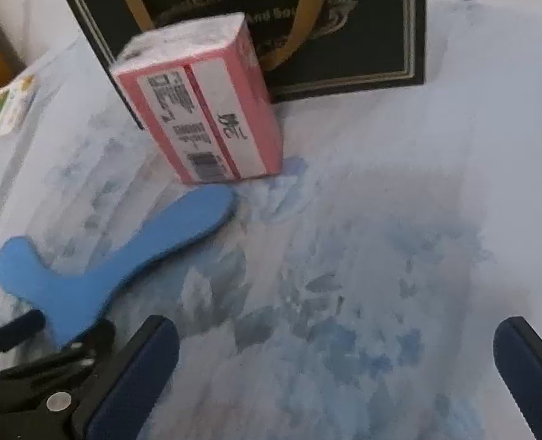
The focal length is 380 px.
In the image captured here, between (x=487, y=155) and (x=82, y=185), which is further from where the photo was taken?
(x=82, y=185)

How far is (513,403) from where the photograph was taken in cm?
15.9

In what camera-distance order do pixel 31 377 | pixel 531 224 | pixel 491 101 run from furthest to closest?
pixel 491 101, pixel 531 224, pixel 31 377

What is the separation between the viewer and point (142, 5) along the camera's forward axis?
238 millimetres

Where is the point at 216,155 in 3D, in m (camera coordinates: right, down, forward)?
(-0.039, -0.045, 0.267)

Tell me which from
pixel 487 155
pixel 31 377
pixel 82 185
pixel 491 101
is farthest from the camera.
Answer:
pixel 82 185

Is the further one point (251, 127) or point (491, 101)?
point (491, 101)

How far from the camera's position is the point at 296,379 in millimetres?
204

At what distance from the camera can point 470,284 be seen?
8.00 inches

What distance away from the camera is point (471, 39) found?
322 mm

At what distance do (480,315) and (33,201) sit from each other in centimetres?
42.2

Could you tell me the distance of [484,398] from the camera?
0.167 m

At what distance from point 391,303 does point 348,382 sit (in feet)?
0.172

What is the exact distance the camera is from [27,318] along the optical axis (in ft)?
0.825

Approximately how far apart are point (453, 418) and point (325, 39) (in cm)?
27.3

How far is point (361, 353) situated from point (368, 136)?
0.541ft

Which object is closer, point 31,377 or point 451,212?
point 31,377

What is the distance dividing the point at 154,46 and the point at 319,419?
0.243 m

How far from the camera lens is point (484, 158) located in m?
0.246

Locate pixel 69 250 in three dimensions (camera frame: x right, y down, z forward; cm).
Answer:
(-18.0, 2.7, 30.6)

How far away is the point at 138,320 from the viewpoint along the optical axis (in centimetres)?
25.1

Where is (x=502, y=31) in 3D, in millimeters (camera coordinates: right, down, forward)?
(243, -206, 321)

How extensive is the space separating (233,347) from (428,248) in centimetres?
13.5
